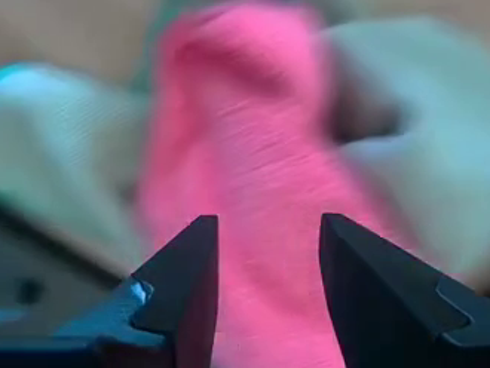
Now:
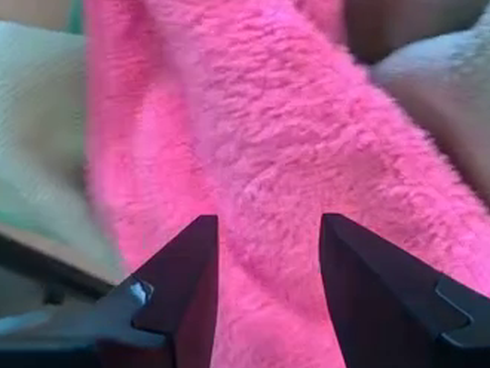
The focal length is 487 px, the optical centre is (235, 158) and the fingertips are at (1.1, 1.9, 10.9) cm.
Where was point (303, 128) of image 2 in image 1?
[294, 181]
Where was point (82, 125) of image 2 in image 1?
[139, 161]
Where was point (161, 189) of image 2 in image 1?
[192, 210]
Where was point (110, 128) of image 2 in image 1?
[161, 165]
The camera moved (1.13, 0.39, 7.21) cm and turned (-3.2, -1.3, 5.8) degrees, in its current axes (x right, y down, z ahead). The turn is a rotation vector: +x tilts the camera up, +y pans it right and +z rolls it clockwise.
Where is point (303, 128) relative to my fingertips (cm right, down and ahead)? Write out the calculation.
Match in image 1: (294, 181)
Lens distortion: small, but the shift is too small to rely on once the turn is undone
Depth by eye ≈ 12.0 cm
Right of the camera = (x − centre x) × depth ÷ focal length = (303 − 235) × 12.0 ÷ 487 = 1.7 cm
Down from the camera = (y − centre y) × depth ÷ focal length = (128 − 158) × 12.0 ÷ 487 = -0.7 cm
From the fingertips = (right, down, depth) − fingertips = (1.7, -0.7, 12.0) − (1.1, 1.9, 10.9) = (0.6, -2.6, 1.1) cm
Would closing now pinch that exact spot? no
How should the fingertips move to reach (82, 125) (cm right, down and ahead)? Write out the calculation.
Match in image 1: (139, 161)
Lens distortion: small
Without the rotation = (139, 161) rotated by (3.2, 1.3, -5.8) degrees = (150, 143)
Disparity in x = 150 − 82 = 68 px
Pixels from centre = 150 − 235 = -85 px
Depth = (focal length × move right − pixels from centre × move ahead) ÷ disparity = (487 × 1.13 − (-85) × 7.21) ÷ 68 = (550.31 − (-612.85)) ÷ 68 = 1163.16 ÷ 68 = 17.1 cm
Right of the camera = (x − centre x) × depth ÷ focal length = (82 − 235) × 17.1 ÷ 487 = -5.4 cm
Down from the camera = (y − centre y) × depth ÷ focal length = (125 − 158) × 17.1 ÷ 487 = -1.2 cm
From the fingertips = (right, down, depth) − fingertips = (-5.4, -1.2, 17.1) − (1.1, 1.9, 10.9) = (-6.5, -3.1, 6.2) cm
Would closing now pinch that exact spot? no
